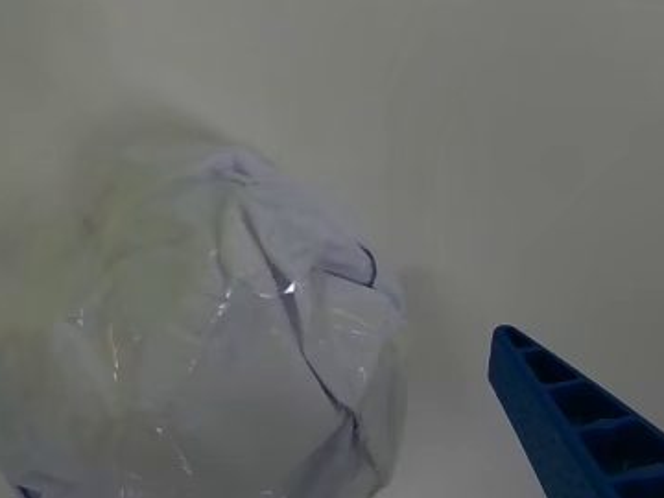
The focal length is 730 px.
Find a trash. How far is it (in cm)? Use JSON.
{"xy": [216, 390], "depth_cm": 9.8}
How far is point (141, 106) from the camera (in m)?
0.17
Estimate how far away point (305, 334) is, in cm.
10.3
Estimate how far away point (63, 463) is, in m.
0.10
